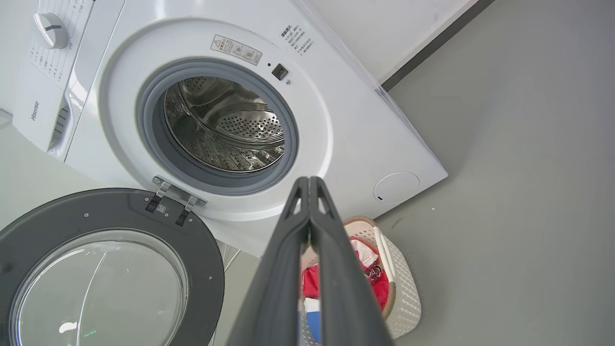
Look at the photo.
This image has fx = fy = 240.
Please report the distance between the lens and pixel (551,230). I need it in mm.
394

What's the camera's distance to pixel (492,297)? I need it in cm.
40.8

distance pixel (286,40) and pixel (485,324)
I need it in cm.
59.0

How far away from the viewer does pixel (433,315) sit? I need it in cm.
46.4

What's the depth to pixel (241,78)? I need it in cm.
43.3

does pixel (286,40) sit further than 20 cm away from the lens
yes

